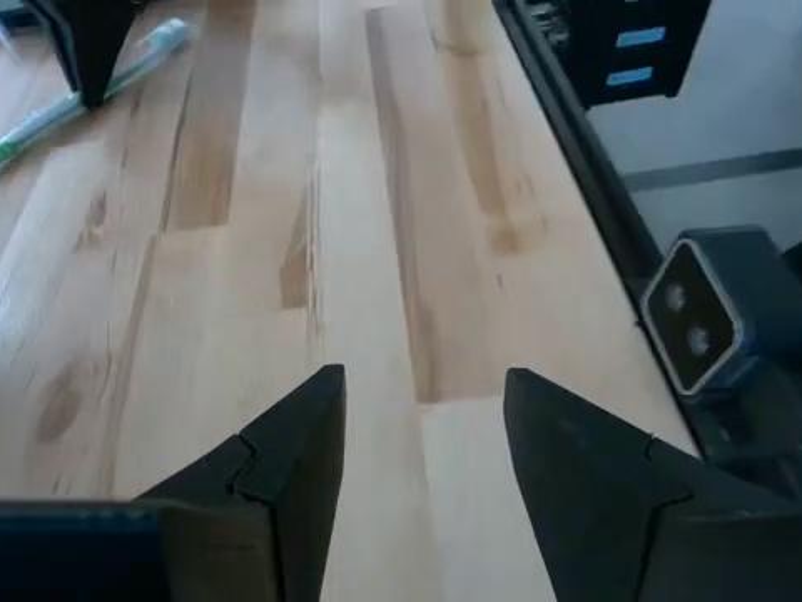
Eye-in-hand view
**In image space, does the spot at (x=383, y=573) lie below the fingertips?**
Yes

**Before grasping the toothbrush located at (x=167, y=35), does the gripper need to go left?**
Yes

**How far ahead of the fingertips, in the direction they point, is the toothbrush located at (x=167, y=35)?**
37.7cm

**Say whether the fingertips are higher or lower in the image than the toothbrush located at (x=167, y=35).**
Lower

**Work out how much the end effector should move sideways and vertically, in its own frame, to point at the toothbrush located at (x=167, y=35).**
Left: 17.6cm / up: 11.1cm

